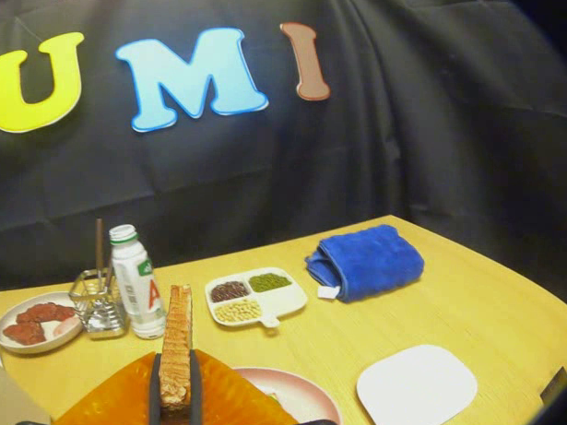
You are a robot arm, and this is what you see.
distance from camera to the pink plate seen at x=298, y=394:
27.7 cm
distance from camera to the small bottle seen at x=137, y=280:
36.3 cm
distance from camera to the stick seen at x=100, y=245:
44.4 cm
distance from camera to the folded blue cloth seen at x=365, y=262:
50.2 cm
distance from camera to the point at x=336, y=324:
43.8 cm
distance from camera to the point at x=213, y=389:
9.4 cm
